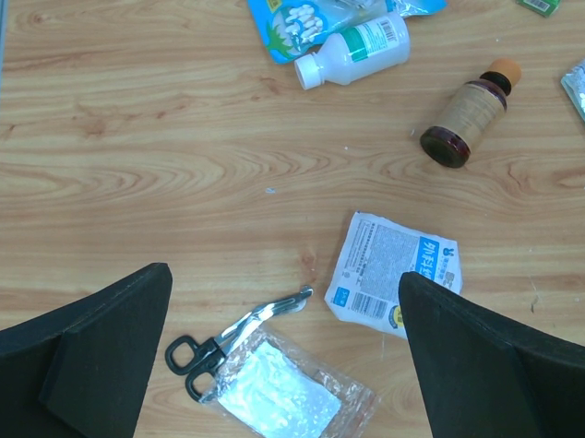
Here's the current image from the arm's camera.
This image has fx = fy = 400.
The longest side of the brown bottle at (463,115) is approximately 0.106 m.
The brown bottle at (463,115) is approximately 0.039 m in width.
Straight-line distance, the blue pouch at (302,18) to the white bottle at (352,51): 0.071 m.
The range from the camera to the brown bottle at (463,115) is 0.332 m.
